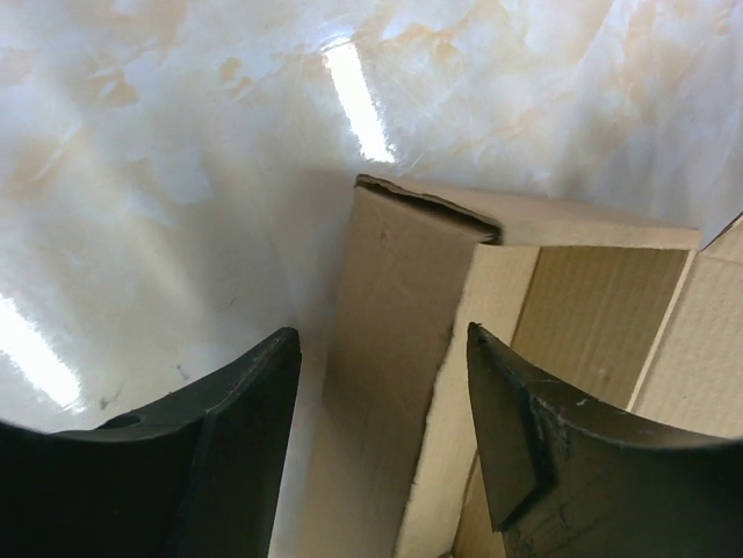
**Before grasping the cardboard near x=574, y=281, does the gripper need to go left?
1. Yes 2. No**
2.

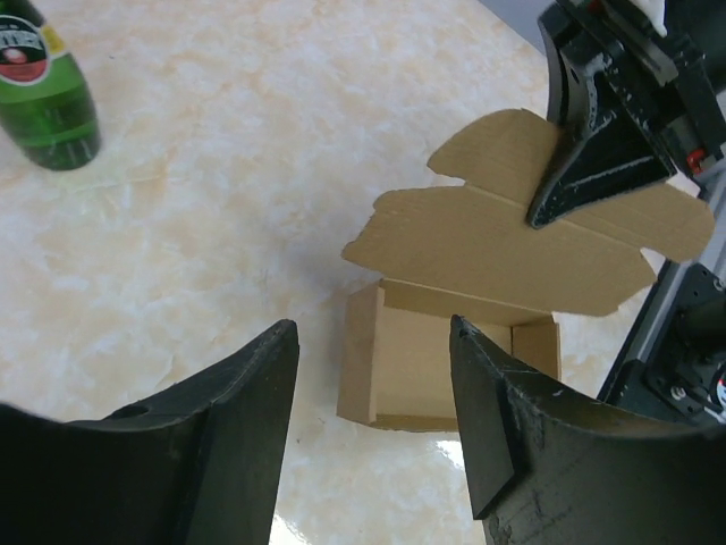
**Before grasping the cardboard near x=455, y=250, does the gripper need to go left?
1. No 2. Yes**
1.

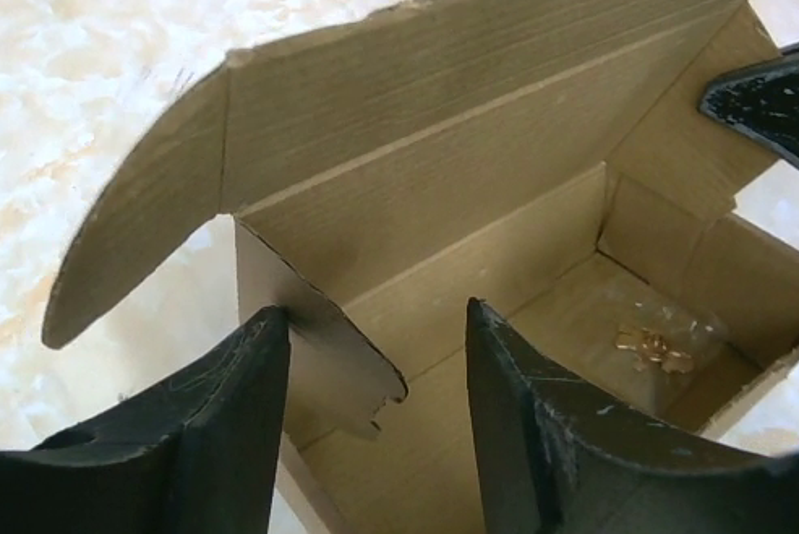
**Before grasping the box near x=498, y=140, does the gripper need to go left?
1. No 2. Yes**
1.

